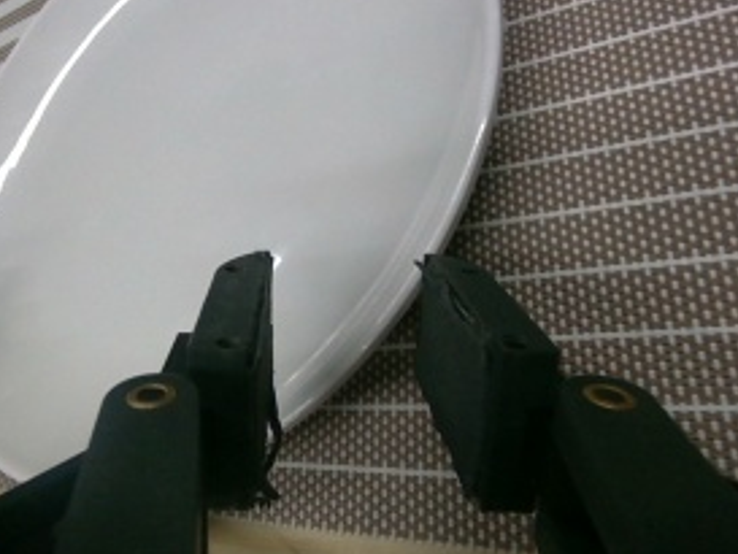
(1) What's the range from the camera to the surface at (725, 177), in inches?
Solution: About 4.5 in.
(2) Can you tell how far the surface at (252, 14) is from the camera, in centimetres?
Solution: Somewhere near 17.6 cm.
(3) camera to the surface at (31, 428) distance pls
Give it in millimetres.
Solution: Around 149 mm.
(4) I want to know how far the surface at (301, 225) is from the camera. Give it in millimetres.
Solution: 142 mm, roughly.
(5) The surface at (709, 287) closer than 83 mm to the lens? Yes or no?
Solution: No.
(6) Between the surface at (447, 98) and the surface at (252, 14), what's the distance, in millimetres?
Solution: Roughly 88 mm.
